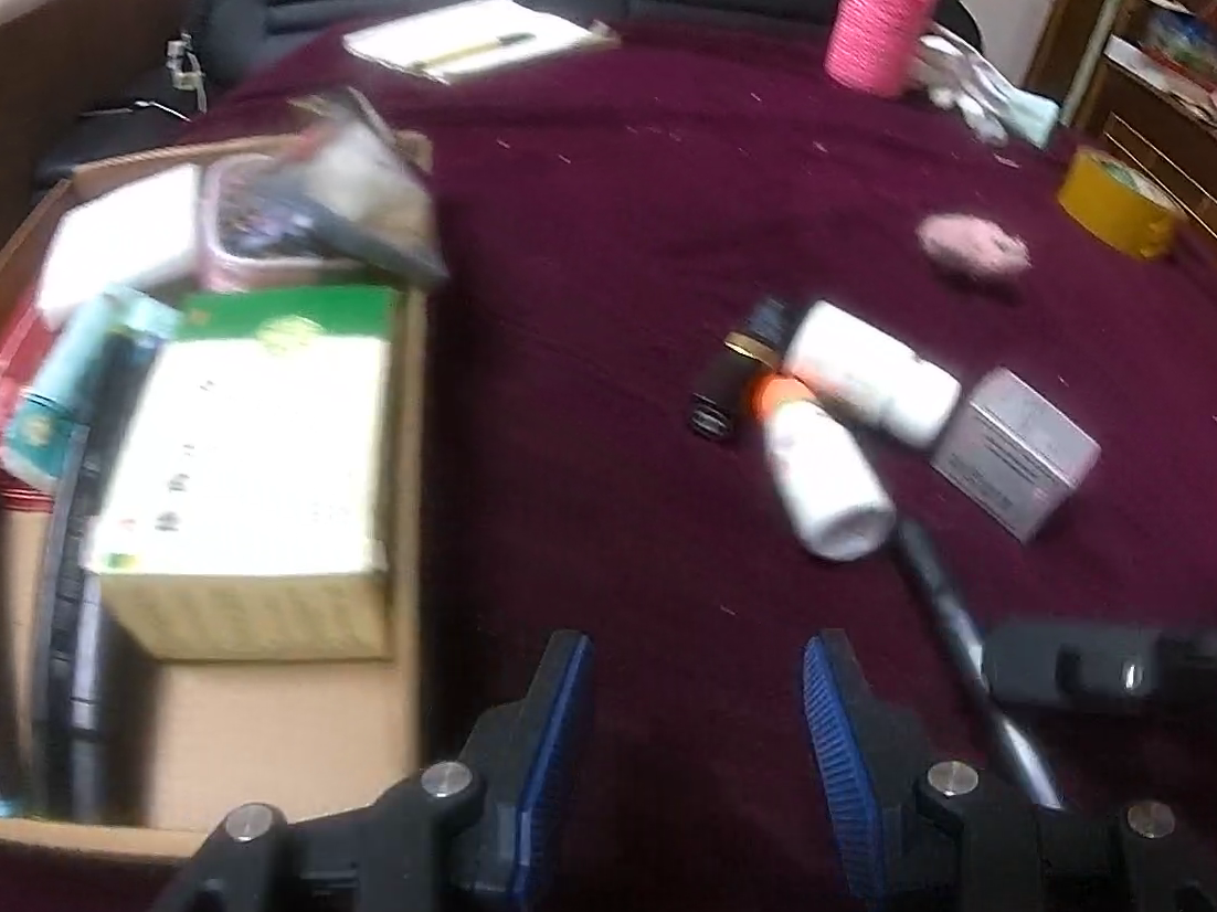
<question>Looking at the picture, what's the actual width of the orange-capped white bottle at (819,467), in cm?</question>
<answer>About 2.8 centimeters.</answer>
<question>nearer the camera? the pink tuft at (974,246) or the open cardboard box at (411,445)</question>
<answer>The open cardboard box is nearer the lens.</answer>
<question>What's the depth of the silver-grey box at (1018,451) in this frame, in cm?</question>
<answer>It's 20.9 centimeters away.</answer>
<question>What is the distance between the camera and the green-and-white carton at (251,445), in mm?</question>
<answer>I'd estimate 137 millimeters.</answer>
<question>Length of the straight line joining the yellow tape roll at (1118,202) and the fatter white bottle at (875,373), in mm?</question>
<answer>Roughly 384 millimeters.</answer>
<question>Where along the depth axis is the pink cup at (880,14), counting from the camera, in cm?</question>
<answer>Its depth is about 49.8 centimeters.</answer>
